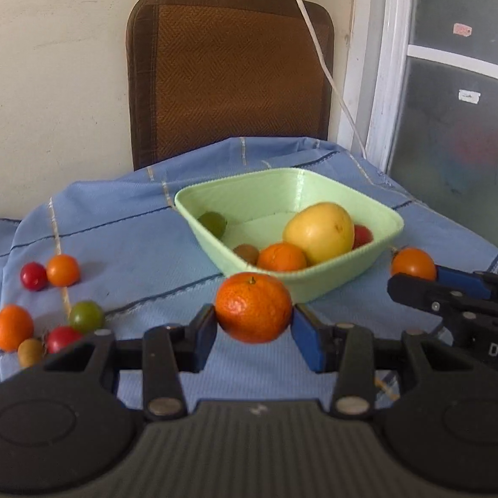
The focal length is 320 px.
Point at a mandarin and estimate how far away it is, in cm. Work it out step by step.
Location: (253, 307)
Endpoints: (215, 304), (292, 312)
Size in pixels = √((292 - 215)² + (312 - 304)²) = 77 px
Physical size ≈ 3.5 cm
Distance = focal length × physical size / size in pixels = 320 × 3.5 / 77 = 14.5 cm
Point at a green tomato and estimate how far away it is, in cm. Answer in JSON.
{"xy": [86, 317], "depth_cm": 19.1}
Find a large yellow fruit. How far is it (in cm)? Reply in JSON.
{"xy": [317, 231], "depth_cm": 24.5}
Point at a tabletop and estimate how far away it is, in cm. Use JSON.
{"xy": [131, 237], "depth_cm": 32.1}
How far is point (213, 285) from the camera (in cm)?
26.2
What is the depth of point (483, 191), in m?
0.427
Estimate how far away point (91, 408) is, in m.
0.054
